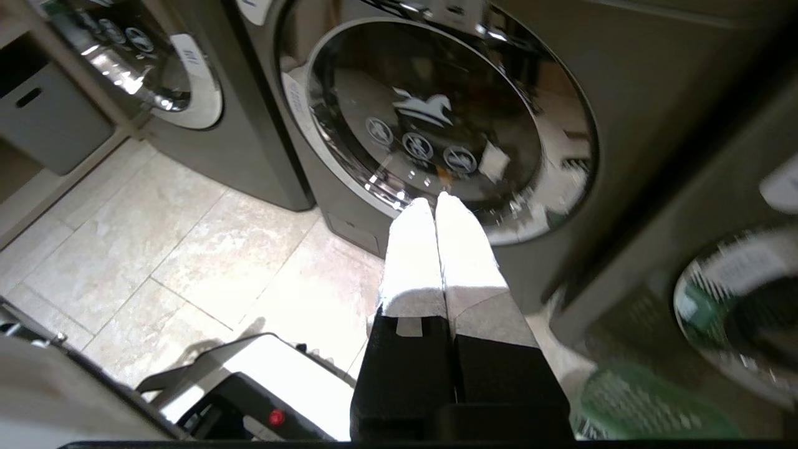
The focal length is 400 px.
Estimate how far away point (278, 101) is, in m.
0.778
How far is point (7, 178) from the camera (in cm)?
133.4
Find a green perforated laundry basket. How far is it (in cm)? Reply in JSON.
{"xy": [671, 413], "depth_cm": 75.9}
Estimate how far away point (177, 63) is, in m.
0.852
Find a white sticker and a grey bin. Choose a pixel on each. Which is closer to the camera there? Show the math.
White sticker: at (192, 58), depth ≈ 80.1 cm
Grey bin: at (53, 125), depth ≈ 127.4 cm
Compare the depths: 80.1 < 127.4
Answer: white sticker
